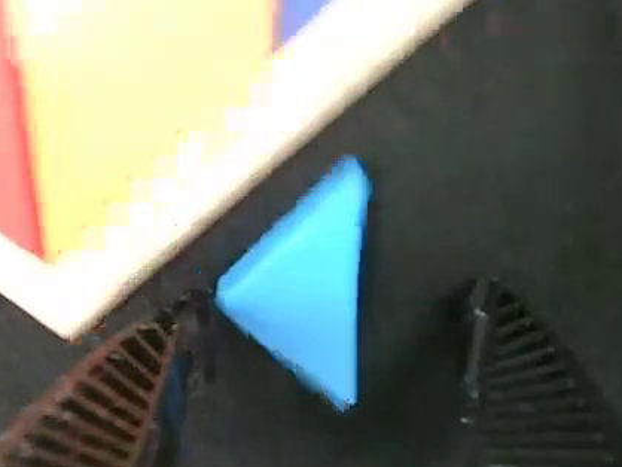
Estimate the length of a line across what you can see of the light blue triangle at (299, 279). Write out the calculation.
Real size ~ 2.5 cm
Edge pixels: (220, 275), (357, 283)
Apparent size = sqrt((357 - 220)**2 + (283 - 275)**2) = 137 px
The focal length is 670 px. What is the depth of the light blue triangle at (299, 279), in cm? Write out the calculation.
Depth = focal length * real size / apparent size = 670 * 2.5 / 137 = 12.2 cm
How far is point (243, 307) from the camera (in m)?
0.120
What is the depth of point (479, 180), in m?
0.121
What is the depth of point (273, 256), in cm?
11.6
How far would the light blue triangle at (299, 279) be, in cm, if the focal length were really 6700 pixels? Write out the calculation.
Depth = focal length * real size / apparent size = 6700 * 2.5 / 137 = 122.3 cm
